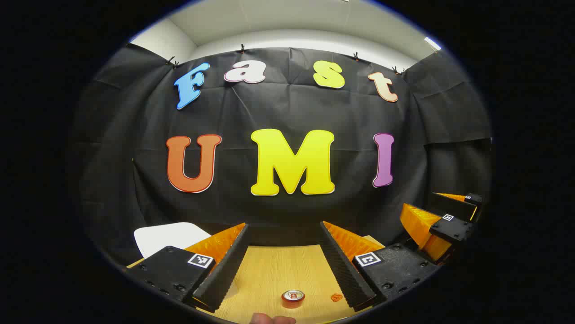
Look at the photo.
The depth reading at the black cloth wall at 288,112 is 581 mm.
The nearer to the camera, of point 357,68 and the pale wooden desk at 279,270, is the pale wooden desk at 279,270.
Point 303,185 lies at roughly 569 mm from the camera.
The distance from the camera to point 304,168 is 572 mm.
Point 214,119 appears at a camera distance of 565 mm.
